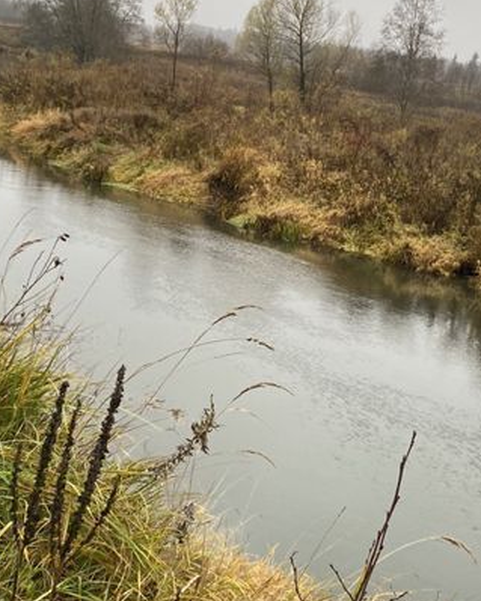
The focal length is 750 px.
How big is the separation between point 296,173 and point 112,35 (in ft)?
100

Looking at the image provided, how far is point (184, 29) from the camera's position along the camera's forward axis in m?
40.7

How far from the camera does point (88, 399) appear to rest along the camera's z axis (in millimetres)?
4532

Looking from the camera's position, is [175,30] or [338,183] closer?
[338,183]

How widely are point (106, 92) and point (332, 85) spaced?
12.9 m

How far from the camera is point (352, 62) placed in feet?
157

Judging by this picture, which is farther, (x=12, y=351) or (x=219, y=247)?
(x=219, y=247)

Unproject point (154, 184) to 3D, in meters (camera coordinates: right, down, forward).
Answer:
(-2.03, -2.85, 18.44)

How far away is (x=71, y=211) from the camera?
587 inches

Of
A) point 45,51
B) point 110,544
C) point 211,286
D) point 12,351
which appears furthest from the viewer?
point 45,51

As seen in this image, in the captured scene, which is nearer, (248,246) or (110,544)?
(110,544)

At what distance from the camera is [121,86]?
25945 mm

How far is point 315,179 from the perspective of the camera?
1700 cm

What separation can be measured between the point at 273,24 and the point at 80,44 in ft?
44.2

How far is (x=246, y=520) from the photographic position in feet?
17.2

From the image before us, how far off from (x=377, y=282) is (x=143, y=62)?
32884 millimetres

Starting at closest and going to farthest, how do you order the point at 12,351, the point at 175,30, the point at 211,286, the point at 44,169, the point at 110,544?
the point at 110,544 → the point at 12,351 → the point at 211,286 → the point at 44,169 → the point at 175,30

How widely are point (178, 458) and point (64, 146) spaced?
19670 millimetres

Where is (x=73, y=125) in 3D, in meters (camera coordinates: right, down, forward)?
(-4.72, -5.07, 21.95)

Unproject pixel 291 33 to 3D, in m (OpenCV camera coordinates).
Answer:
(2.29, -11.97, 32.74)

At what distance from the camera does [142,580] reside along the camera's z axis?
2.93 metres

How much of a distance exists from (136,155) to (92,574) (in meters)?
17.8

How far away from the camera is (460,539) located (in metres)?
5.51
